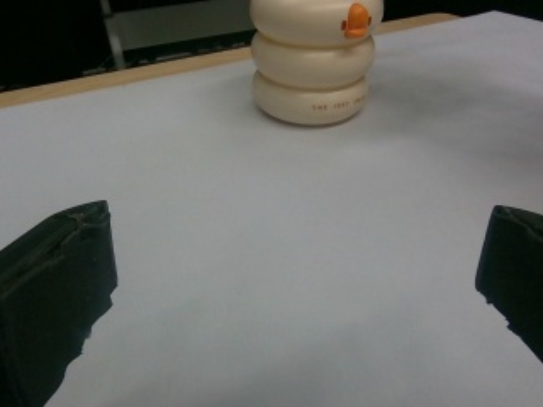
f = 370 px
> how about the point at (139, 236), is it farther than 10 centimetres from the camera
yep
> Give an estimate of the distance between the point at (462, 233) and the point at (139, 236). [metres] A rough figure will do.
0.19 metres
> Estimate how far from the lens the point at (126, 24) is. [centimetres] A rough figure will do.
152 centimetres
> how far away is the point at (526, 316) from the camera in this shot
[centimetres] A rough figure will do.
8 centimetres
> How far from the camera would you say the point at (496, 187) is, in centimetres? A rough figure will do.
25 centimetres
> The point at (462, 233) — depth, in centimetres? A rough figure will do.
22 centimetres
